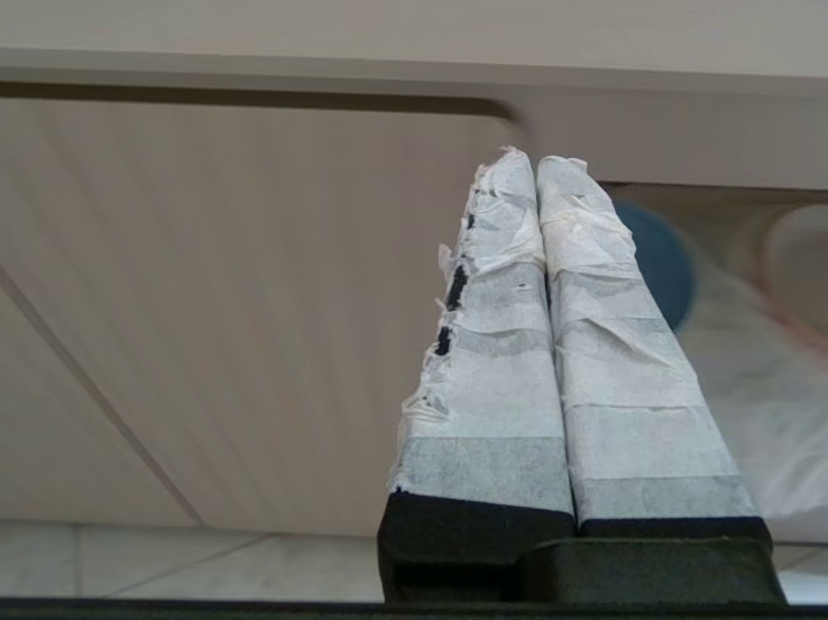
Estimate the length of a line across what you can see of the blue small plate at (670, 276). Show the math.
Physical span ~ 13.9 cm
Edge pixels: (640, 208), (687, 314)
Span in pixels = sqrt((687 - 640)**2 + (314 - 208)**2) = 116 px
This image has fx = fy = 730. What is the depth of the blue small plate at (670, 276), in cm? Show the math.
Depth = focal length * physical span / span in pixels = 730 * 13.9 / 116 = 87.5 cm
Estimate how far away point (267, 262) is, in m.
0.560
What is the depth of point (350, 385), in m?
0.703
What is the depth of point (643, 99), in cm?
43.1
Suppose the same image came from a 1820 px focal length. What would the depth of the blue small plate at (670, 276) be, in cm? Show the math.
Depth = focal length * physical span / span in pixels = 1820 * 13.9 / 116 = 218.1 cm
